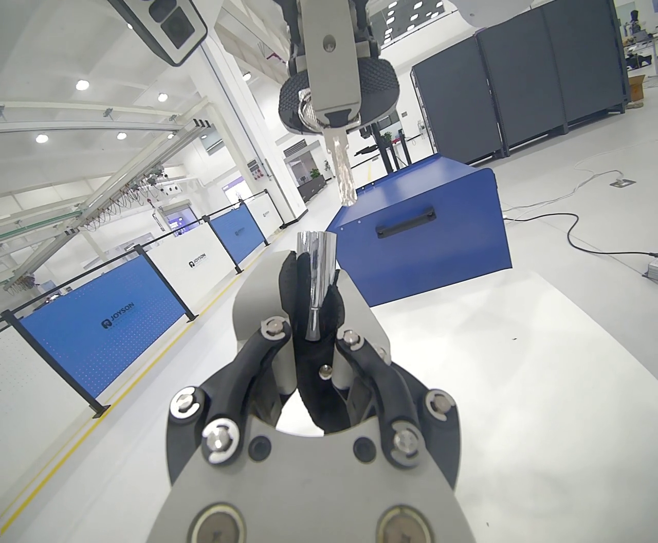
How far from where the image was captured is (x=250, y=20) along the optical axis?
14.569ft

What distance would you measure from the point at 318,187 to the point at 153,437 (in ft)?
24.88

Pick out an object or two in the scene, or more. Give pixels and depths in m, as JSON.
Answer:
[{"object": "silver key", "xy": [344, 171], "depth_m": 0.121}, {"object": "blue cabinet", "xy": [426, 227], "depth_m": 0.594}]

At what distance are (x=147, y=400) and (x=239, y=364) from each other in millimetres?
2609

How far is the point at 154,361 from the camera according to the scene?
2.74 m

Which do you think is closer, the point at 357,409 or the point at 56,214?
the point at 357,409

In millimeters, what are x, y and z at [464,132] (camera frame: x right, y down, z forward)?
(2055, -1964, 3262)

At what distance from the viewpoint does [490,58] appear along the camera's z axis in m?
2.77

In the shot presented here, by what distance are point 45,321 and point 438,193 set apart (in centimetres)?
310.2

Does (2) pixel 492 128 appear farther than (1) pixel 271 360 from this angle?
Yes

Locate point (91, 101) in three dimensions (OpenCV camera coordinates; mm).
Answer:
(-3899, -3046, 3921)

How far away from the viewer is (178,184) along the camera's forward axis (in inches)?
258.16

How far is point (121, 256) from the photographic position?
2.84 m

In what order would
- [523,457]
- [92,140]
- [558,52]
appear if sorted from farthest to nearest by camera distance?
[92,140] → [558,52] → [523,457]

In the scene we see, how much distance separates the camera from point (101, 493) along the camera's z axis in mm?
1281

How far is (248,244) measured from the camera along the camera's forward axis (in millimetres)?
5184

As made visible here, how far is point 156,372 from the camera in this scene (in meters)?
2.44

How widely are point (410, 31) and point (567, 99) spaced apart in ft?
11.82
